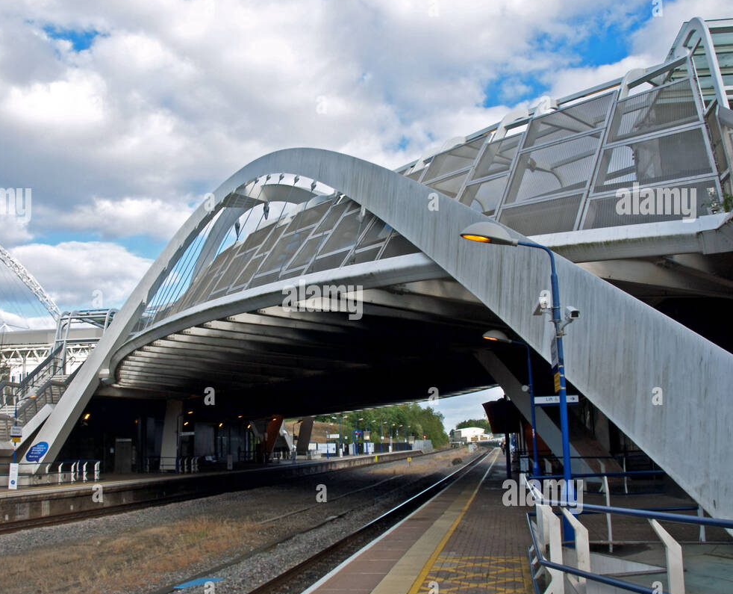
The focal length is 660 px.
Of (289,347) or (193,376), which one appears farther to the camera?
(193,376)

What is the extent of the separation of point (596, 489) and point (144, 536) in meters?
16.1

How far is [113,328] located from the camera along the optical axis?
110ft

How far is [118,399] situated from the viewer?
46405 millimetres

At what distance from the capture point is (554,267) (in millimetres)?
11300

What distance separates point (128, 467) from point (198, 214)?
952 inches

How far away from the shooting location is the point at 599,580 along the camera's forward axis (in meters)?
6.03

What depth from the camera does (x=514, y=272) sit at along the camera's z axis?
13222 mm

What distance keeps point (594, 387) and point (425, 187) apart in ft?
22.3

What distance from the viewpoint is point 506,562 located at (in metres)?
11.8

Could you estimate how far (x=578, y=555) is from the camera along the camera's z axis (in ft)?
21.4

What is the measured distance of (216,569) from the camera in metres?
13.5

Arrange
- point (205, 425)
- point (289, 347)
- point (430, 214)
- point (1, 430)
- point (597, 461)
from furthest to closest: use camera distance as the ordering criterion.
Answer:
point (205, 425) > point (1, 430) > point (289, 347) > point (597, 461) > point (430, 214)

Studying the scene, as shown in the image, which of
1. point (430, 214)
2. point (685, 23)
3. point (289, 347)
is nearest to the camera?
point (430, 214)

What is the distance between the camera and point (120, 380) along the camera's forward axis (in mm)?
37785

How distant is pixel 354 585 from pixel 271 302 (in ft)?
34.9

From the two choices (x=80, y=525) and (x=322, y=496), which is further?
(x=322, y=496)

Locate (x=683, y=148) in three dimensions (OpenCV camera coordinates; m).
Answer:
(6.50, -3.04, 14.19)

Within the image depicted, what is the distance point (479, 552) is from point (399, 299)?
24.2ft

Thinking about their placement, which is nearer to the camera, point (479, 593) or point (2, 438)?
point (479, 593)

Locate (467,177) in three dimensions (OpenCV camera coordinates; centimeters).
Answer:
(273, -324, 1830)

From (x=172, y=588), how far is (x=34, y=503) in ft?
52.0

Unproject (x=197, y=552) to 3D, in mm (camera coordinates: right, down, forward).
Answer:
(-4237, 6400, 15876)
